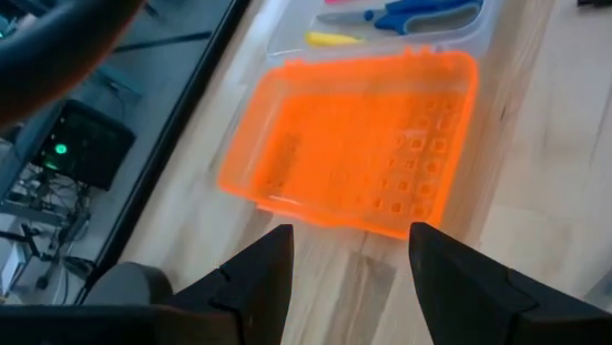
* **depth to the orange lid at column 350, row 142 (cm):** 30.5
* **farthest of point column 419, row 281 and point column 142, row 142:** point column 142, row 142
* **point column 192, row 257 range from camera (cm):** 37.6
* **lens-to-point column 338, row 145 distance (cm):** 31.1
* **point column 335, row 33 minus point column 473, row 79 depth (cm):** 14.4
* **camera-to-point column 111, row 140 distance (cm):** 262.0
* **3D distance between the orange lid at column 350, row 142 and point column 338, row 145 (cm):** 1.2
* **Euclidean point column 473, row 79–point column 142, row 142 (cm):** 270.4
